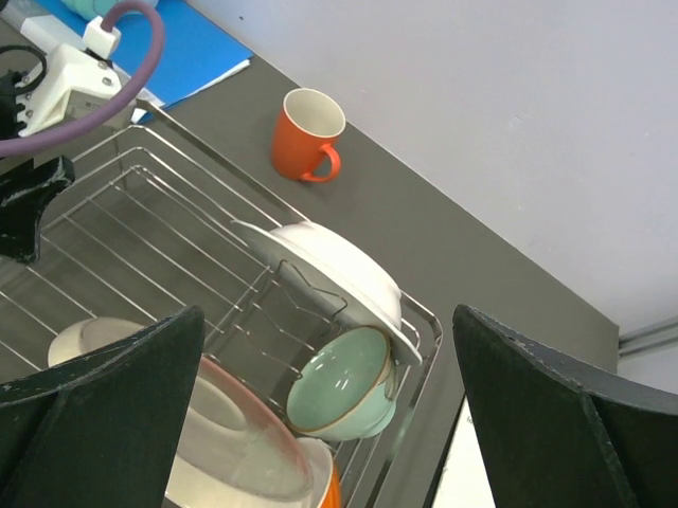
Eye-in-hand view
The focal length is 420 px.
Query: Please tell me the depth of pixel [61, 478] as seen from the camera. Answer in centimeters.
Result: 7.2 cm
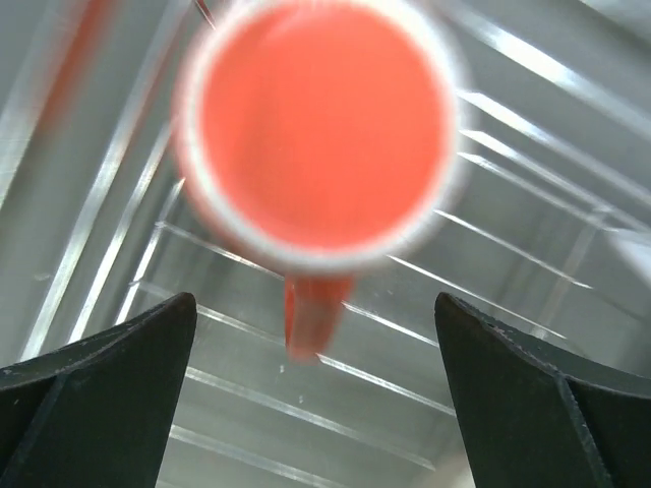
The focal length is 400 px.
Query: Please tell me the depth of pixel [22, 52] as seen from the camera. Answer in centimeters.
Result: 18.1 cm
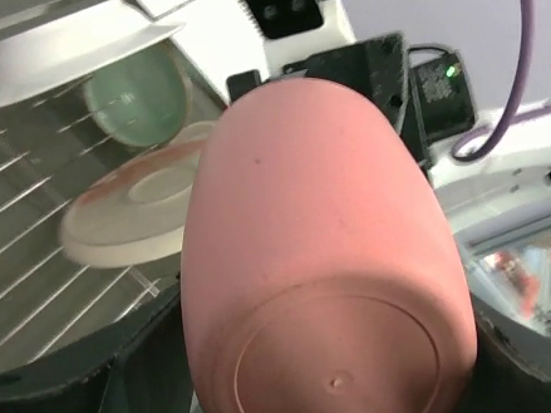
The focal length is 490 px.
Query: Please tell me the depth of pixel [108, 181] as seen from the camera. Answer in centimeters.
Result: 51.9 cm
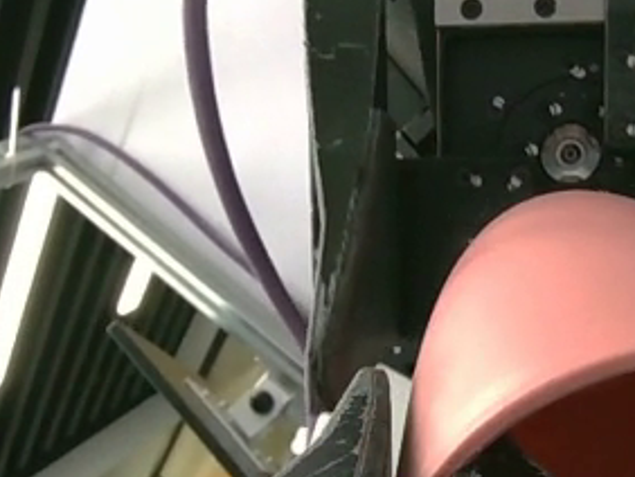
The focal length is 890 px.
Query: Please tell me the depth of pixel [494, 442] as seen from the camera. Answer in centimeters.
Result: 10.3 cm
